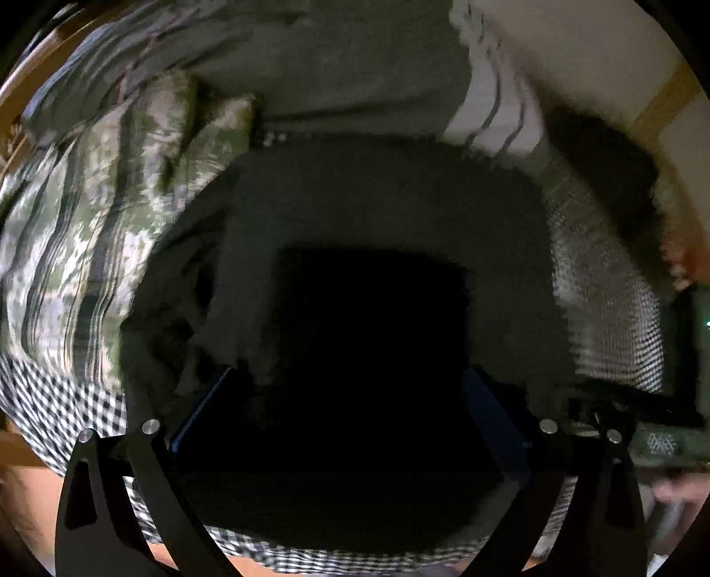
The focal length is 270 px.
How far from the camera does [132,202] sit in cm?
21.6

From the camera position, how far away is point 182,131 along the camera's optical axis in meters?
0.23

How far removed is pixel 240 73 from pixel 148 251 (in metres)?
0.25

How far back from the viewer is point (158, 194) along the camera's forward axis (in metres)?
0.23

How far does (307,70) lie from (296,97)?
5.1 centimetres

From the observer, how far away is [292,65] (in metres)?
0.25

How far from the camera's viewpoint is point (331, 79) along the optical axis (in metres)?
0.26

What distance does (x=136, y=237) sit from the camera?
0.708 ft

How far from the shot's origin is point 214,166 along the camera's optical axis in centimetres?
25.5

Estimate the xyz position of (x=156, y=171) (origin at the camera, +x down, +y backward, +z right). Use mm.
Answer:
(-138, -224, -223)

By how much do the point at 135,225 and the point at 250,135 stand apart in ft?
0.56

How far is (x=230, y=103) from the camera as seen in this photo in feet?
0.81

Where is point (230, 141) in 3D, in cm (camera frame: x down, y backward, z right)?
(-17.6, -25.6, -14.2)

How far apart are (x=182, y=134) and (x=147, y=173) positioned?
64mm

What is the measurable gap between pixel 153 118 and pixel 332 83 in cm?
23.8

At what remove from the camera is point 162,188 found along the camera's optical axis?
229mm

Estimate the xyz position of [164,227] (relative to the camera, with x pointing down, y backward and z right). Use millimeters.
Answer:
(-70, -228, -198)
